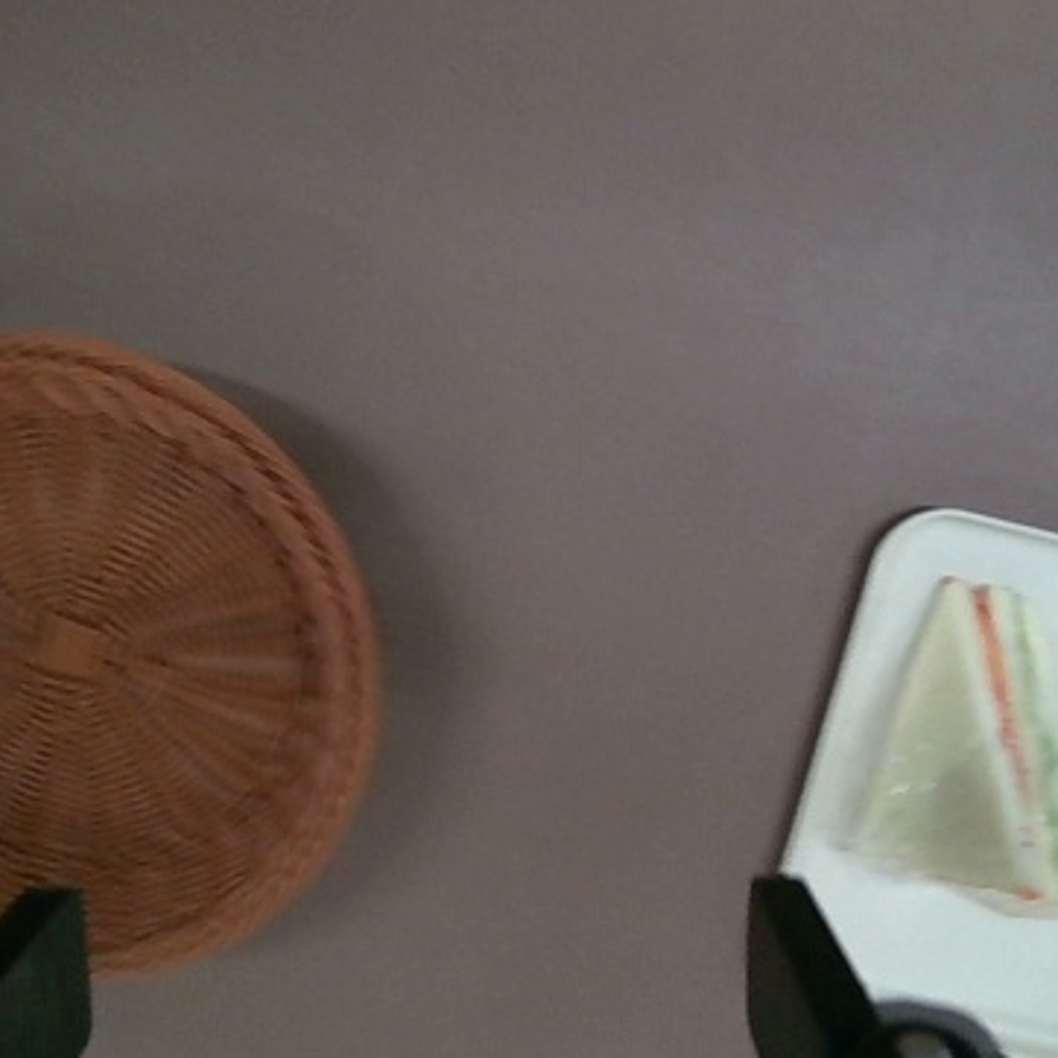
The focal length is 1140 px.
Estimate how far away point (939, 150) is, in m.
0.514
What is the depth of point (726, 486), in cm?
53.7
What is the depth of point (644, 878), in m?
0.565
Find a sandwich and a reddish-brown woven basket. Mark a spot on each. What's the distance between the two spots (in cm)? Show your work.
Sandwich: at (963, 808), depth ≈ 55.6 cm
Reddish-brown woven basket: at (42, 621), depth ≈ 53.4 cm
Gap across the image ≈ 45.3 cm
Depth gap = 55.6 - 53.4 = 2.2 cm
Distance = √(gap across the image² + depth gap²) = √(45.3² + 2.2²) = 45.4 cm
